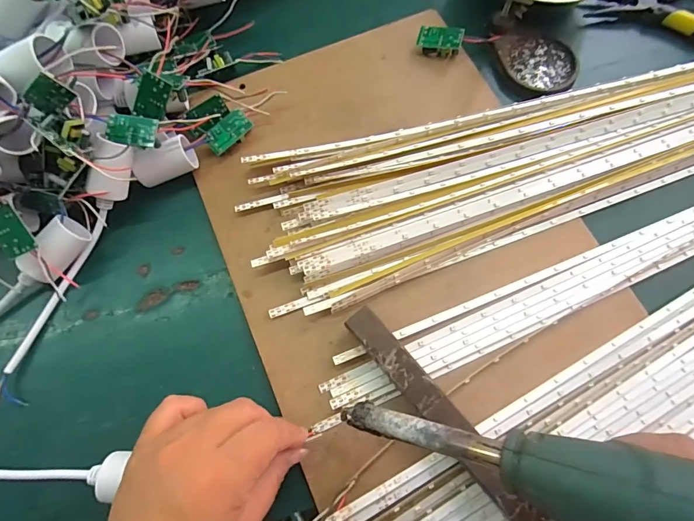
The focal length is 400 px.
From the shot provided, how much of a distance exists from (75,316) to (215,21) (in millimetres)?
279

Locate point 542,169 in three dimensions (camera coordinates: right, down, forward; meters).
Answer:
(0.152, -0.070, 0.308)

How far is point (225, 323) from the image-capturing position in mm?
289

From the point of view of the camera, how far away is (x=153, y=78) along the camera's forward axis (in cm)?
27.4

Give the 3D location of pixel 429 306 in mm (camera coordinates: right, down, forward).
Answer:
(60, 33, 288)

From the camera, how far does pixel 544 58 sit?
355 millimetres

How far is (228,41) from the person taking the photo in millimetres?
360

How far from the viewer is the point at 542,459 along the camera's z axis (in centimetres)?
16.4

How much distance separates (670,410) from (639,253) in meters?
0.11

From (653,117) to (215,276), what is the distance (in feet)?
1.20

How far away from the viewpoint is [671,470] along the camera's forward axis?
0.479 feet

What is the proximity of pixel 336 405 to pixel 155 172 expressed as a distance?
8.64 inches

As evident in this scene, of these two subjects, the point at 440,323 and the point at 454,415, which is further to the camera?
the point at 440,323

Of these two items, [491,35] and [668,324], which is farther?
[491,35]

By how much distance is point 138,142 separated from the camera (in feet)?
0.92

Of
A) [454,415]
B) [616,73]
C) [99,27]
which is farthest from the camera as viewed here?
[616,73]

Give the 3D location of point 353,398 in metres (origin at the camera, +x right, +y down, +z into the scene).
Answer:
(0.004, 0.091, 0.261)

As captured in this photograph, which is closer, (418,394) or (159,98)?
(418,394)

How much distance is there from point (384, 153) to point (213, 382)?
0.21 metres

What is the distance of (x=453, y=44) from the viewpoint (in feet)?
1.13

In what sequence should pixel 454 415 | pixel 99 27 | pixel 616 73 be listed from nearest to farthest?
1. pixel 454 415
2. pixel 99 27
3. pixel 616 73

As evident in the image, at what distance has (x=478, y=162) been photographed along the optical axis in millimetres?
311

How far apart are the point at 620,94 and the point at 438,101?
0.15m
